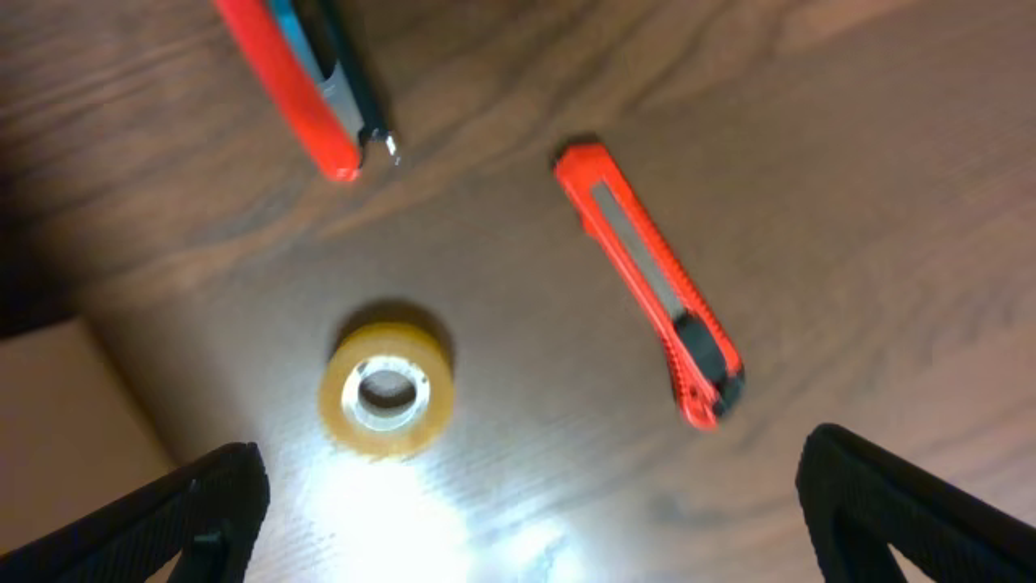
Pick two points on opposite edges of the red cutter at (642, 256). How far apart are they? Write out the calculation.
Real size ≈ 14.5 cm
Edges: (582, 143), (726, 413)
Apparent size = sqrt((726 - 582)^2 + (413 - 143)^2) = 306 px
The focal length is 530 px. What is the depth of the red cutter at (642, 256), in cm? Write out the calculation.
Distance = focal length * real size / apparent size = 530 * 14.5 / 306 = 25.1 cm
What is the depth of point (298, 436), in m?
0.233
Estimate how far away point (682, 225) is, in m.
0.244
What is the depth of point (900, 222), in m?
0.263
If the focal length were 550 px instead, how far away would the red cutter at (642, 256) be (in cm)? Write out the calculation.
Distance = focal length * real size / apparent size = 550 * 14.5 / 306 = 26.1 cm
